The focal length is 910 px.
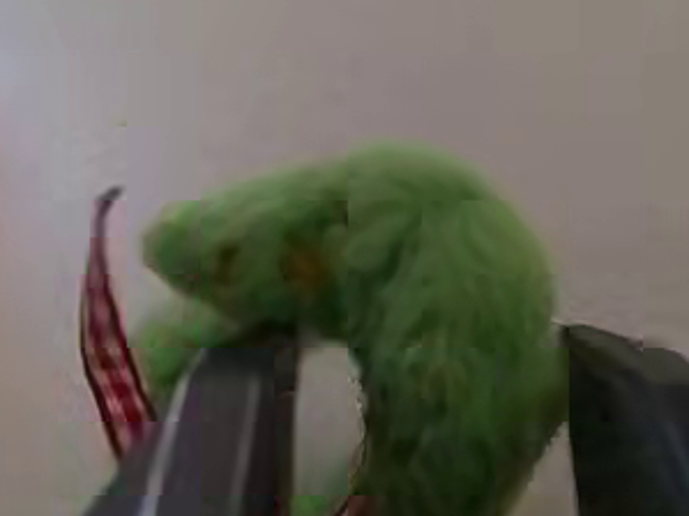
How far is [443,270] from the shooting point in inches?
3.54

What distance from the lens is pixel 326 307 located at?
0.095 m

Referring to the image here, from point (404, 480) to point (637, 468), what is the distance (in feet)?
0.080

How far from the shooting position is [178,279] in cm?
9.8

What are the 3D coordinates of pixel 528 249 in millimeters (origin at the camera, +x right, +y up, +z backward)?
(19, 1, -93)

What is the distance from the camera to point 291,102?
0.674 ft

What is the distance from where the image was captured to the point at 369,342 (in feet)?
0.299

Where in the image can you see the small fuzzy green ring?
(395, 337)

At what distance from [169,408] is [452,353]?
0.092 ft

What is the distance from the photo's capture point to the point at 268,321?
9.6cm

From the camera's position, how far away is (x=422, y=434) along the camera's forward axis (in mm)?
88

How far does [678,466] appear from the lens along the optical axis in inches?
2.67

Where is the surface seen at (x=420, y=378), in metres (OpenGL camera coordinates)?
(0.007, -0.012, -0.088)
